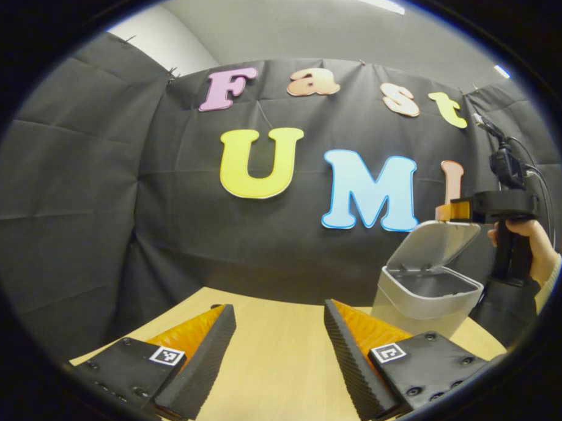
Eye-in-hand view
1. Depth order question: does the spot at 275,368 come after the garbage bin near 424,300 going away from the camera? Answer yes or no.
yes
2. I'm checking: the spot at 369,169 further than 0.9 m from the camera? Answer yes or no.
no
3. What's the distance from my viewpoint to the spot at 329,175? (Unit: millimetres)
751 mm
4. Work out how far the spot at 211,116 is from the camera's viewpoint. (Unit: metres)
0.824 m
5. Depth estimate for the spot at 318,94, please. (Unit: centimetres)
77.4 cm
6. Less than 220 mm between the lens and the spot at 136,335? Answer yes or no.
no
